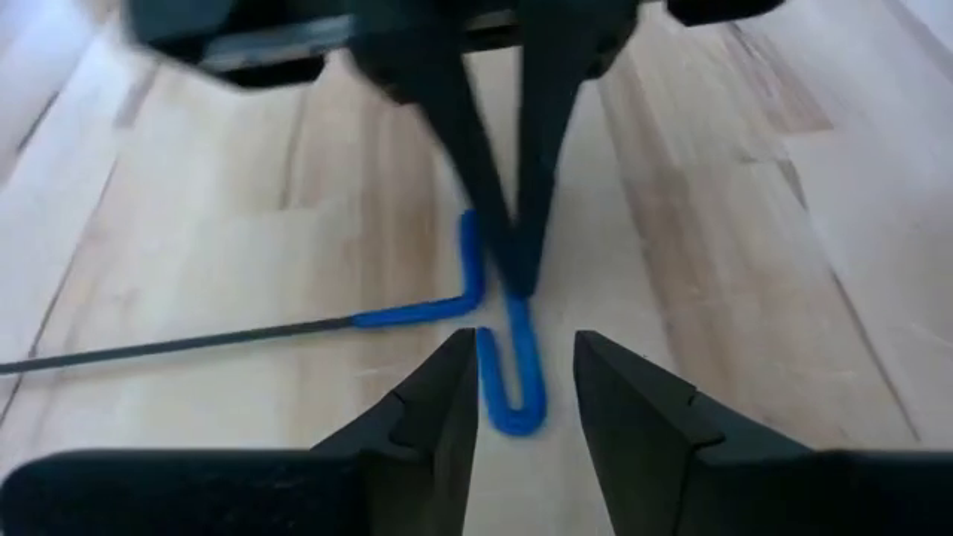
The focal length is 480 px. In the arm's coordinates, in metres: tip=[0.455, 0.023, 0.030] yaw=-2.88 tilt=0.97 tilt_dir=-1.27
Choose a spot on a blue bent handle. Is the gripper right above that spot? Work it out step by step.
Blue bent handle: pixel (518, 420)
Where the gripper would land: (527, 401)
Gap right in the image ≈ -0.002 m
Gap up in the image ≈ -0.005 m
Image right, in the arm's axes = (cos(yaw), sin(yaw)) = (cos(-2.88), sin(-2.88)) = (-0.966, -0.259)
Image up, in the arm's axes = (-sin(yaw), cos(yaw)) = (0.259, -0.966)
Move = gap right × image right + gap up × image up = -0.002 × (-0.966, -0.259) + (-0.005) × (0.259, -0.966) = (0.001, 0.005) m
New position = tip + move = (0.455, 0.023) + (0.001, 0.005) = (0.456, 0.028) m
Length of the move = √(0.001² + 0.005²) = 0.005 m
Lined up (within 0.02 m)? 0.005 < 0.02, so yes
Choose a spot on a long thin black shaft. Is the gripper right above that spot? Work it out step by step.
Long thin black shaft: pixel (164, 347)
Where the gripper would land: (527, 401)
Gap right in the image ≈ -0.114 m
Gap up in the image ≈ 0.020 m
Image right, in the arm's axes = (cos(yaw), sin(yaw)) = (cos(-2.88), sin(-2.88)) = (-0.966, -0.259)
Image up, in the arm's axes = (-sin(yaw), cos(yaw)) = (0.259, -0.966)
Move = gap right × image right + gap up × image up = -0.114 × (-0.966, -0.259) + 0.020 × (0.259, -0.966) = (0.115, 0.010) m
New position = tip + move = (0.455, 0.023) + (0.115, 0.010) = (0.570, 0.033) m
Length of the move = √(0.115² + 0.010²) = 0.115 m
Lined up (within 0.02 m)? 0.115 ≥ 0.02, so no
